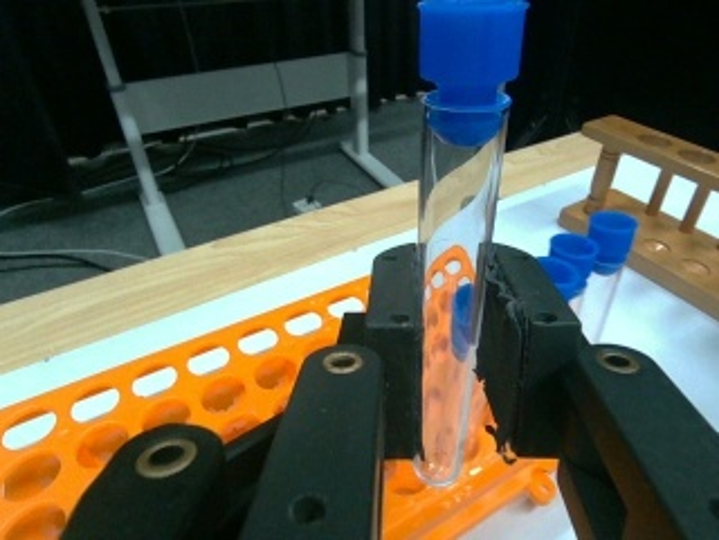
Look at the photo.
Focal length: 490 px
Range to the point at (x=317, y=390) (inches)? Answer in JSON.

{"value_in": 2.6}

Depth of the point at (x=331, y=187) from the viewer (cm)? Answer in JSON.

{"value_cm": 174.6}

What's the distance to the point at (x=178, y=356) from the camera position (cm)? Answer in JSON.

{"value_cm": 22.1}

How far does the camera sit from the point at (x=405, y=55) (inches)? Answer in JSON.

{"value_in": 89.2}

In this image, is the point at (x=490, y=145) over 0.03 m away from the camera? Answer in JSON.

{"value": true}

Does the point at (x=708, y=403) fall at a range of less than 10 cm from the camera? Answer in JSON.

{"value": false}

